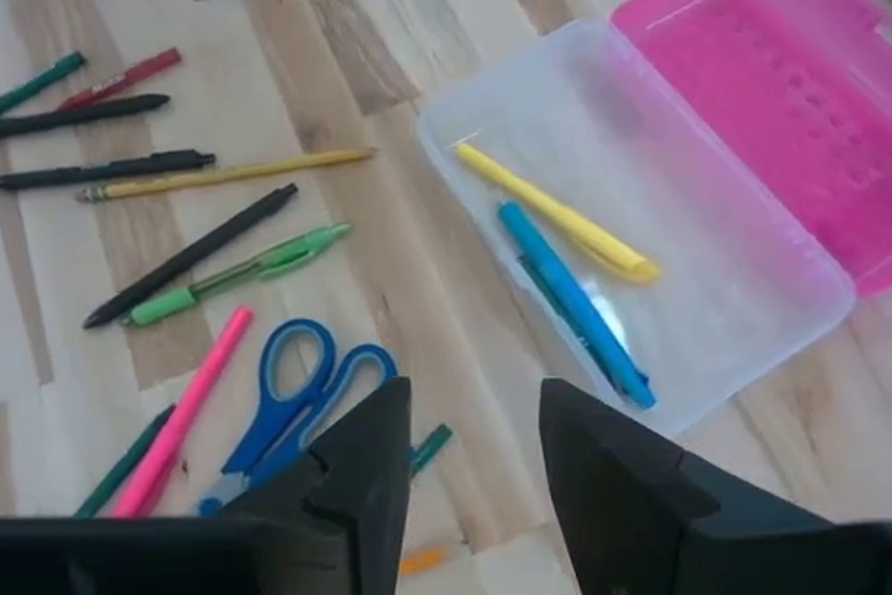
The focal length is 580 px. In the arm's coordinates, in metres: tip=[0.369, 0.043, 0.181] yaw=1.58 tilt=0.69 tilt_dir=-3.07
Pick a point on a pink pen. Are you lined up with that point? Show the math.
Pink pen: at (182, 410)
Where the gripper would land if lowered vertically: (463, 463)
Error right in the picture ≈ -0.148 m
Error up in the picture ≈ 0.026 m
Picture right, in the arm's axes = (cos(yaw), sin(yaw)) = (cos(1.58), sin(1.58)) = (-0.009, 1.000)
Picture up, in the arm's axes = (-sin(yaw), cos(yaw)) = (-1.000, -0.009)
Move = error right × picture right + error up × picture up = -0.148 × (-0.009, 1.000) + 0.026 × (-1.000, -0.009) = (-0.025, -0.148) m
New position = tip + move = (0.369, 0.043) + (-0.025, -0.148) = (0.344, -0.105) m
Length of the move = √((-0.025)² + (-0.148)²) = 0.150 m
Lined up (within 0.02 m)? 0.150 ≥ 0.02, so no
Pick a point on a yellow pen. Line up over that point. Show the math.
Yellow pen: at (550, 209)
Where the gripper would land if lowered vertically: (463, 463)
Error right in the picture ≈ 0.051 m
Error up in the picture ≈ 0.139 m
Picture right, in the arm's axes = (cos(yaw), sin(yaw)) = (cos(1.58), sin(1.58)) = (-0.009, 1.000)
Picture up, in the arm's axes = (-sin(yaw), cos(yaw)) = (-1.000, -0.009)
Move = error right × picture right + error up × picture up = 0.051 × (-0.009, 1.000) + 0.139 × (-1.000, -0.009) = (-0.139, 0.050) m
New position = tip + move = (0.369, 0.043) + (-0.139, 0.050) = (0.230, 0.093) m
Length of the move = √((-0.139)² + 0.050²) = 0.148 m
Lined up before the move (within 0.02 m)? 0.148 ≥ 0.02, so no
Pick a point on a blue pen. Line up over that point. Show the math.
Blue pen: at (574, 306)
Where the gripper would land if lowered vertically: (463, 463)
Error right in the picture ≈ 0.060 m
Error up in the picture ≈ 0.080 m
Picture right, in the arm's axes = (cos(yaw), sin(yaw)) = (cos(1.58), sin(1.58)) = (-0.009, 1.000)
Picture up, in the arm's axes = (-sin(yaw), cos(yaw)) = (-1.000, -0.009)
Move = error right × picture right + error up × picture up = 0.060 × (-0.009, 1.000) + 0.080 × (-1.000, -0.009) = (-0.081, 0.059) m
New position = tip + move = (0.369, 0.043) + (-0.081, 0.059) = (0.288, 0.102) m
Length of the move = √((-0.081)² + 0.059²) = 0.100 m
Lined up before the move (within 0.02 m)? 0.100 ≥ 0.02, so no
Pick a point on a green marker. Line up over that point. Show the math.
Green marker: at (237, 271)
Where the gripper would land if lowered vertically: (463, 463)
Error right in the picture ≈ -0.127 m
Error up in the picture ≈ 0.106 m
Picture right, in the arm's axes = (cos(yaw), sin(yaw)) = (cos(1.58), sin(1.58)) = (-0.009, 1.000)
Picture up, in the arm's axes = (-sin(yaw), cos(yaw)) = (-1.000, -0.009)
Move = error right × picture right + error up × picture up = -0.127 × (-0.009, 1.000) + 0.106 × (-1.000, -0.009) = (-0.105, -0.128) m
New position = tip + move = (0.369, 0.043) + (-0.105, -0.128) = (0.264, -0.085) m
Length of the move = √((-0.105)² + (-0.128)²) = 0.166 m
Lined up before the move (within 0.02 m)? 0.166 ≥ 0.02, so no
